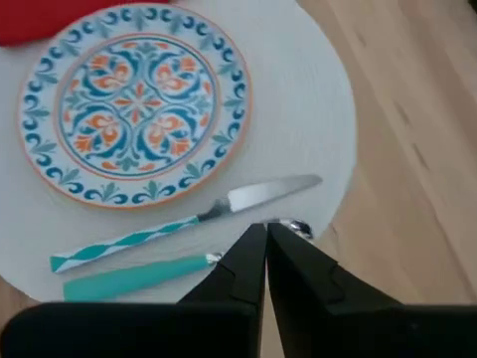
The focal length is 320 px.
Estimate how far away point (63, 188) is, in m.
0.254
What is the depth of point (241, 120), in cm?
27.2
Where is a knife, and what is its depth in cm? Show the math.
Pixel: (247, 197)
Endpoints: (50, 263), (313, 175)
Apparent size = sqrt((313 - 50)**2 + (263 - 175)**2) = 277 px
Physical size ~ 22.4 cm
Depth = focal length * physical size / apparent size = 320 * 22.4 / 277 = 25.9 cm
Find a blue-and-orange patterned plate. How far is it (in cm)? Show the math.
Pixel: (135, 108)
Endpoints: (19, 126), (250, 84)
Apparent size = sqrt((250 - 19)**2 + (126 - 84)**2) = 235 px
Physical size ~ 20.3 cm
Depth = focal length * physical size / apparent size = 320 * 20.3 / 235 = 27.6 cm
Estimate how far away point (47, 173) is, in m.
0.259
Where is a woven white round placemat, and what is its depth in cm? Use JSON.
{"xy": [25, 223], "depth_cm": 26.4}
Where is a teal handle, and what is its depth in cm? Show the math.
Pixel: (104, 286)
Endpoints: (63, 295), (208, 263)
Apparent size = sqrt((208 - 63)**2 + (295 - 263)**2) = 148 px
Physical size ~ 10.9 cm
Depth = focal length * physical size / apparent size = 320 * 10.9 / 148 = 23.6 cm
